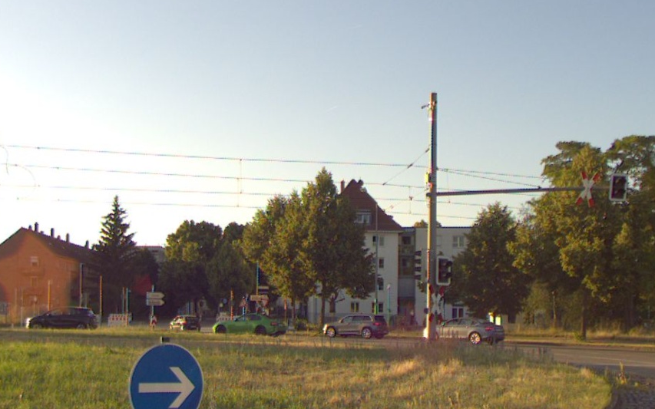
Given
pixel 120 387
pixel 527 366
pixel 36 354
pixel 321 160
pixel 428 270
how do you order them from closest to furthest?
pixel 120 387 < pixel 36 354 < pixel 527 366 < pixel 428 270 < pixel 321 160

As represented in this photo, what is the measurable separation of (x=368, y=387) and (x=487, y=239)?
171 ft

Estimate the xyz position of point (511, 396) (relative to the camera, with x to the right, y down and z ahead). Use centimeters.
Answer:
(247, 251, 1035)

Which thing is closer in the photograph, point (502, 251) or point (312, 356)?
point (312, 356)

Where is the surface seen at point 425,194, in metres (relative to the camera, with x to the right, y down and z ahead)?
(3.33, -0.28, 26.94)

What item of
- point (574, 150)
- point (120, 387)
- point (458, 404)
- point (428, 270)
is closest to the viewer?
point (120, 387)

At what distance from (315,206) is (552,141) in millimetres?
17877

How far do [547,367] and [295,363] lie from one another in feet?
16.7

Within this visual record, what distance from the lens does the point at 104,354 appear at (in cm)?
1441

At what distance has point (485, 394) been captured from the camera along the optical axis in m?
10.3

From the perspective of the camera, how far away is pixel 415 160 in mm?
29610

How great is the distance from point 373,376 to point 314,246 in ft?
143

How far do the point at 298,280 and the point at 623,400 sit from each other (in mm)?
49967

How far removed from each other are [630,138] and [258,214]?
3069cm

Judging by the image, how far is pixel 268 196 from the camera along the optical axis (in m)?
70.3

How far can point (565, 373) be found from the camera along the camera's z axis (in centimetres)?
1451

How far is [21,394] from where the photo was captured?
8.23 metres

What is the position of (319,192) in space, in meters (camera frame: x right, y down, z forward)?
(-0.75, -0.88, 59.56)

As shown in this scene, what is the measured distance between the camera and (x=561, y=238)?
160 ft

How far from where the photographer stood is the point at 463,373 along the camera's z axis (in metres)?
13.9

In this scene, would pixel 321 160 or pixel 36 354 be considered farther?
pixel 321 160

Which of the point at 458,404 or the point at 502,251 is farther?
the point at 502,251

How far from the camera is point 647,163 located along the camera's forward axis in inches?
2057
